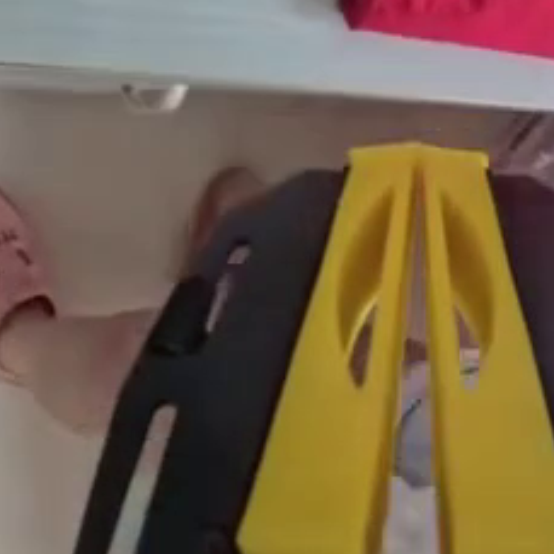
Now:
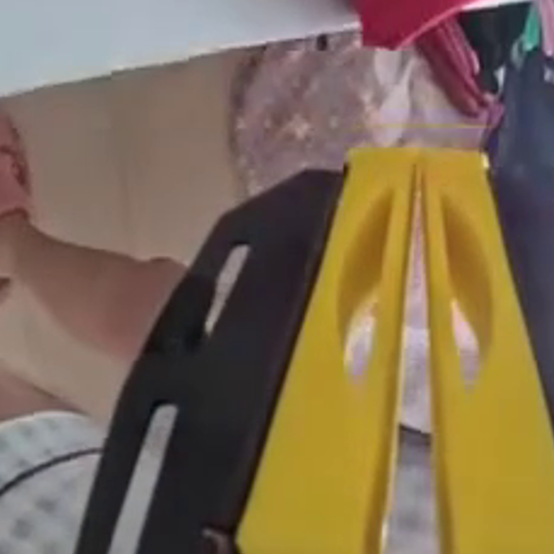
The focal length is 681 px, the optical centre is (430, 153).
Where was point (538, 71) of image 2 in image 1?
out of view
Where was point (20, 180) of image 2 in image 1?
hidden
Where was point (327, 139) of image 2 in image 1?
out of view
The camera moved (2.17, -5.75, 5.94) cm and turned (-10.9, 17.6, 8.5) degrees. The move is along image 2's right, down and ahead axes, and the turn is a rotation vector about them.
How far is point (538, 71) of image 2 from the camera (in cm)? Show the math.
In image 1: out of view, so can't triangulate
Depth ≈ 117.6 cm
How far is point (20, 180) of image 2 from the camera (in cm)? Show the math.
In image 1: hidden, so can't triangulate
Depth ≈ 77.7 cm
